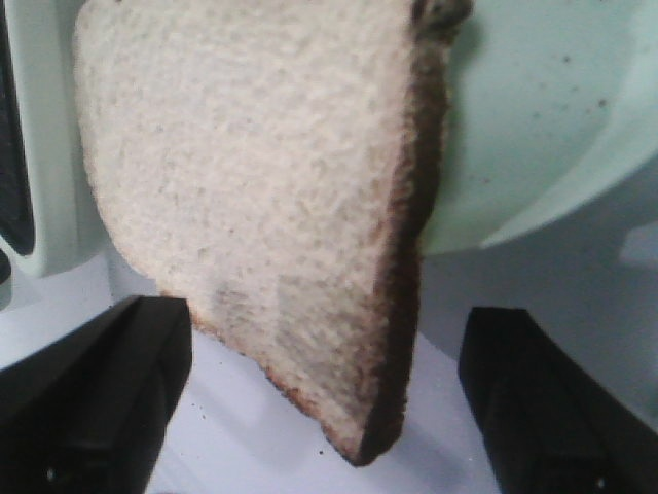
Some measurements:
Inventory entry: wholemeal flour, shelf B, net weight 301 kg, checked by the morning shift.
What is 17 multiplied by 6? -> 102
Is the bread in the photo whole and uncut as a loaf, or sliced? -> Sliced
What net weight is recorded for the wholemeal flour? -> 301 kg
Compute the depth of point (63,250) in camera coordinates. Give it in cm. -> Approx. 20.4 cm
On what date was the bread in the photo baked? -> I can't tell from the photo when the bread was baked.
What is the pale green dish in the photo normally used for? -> Holding or serving food
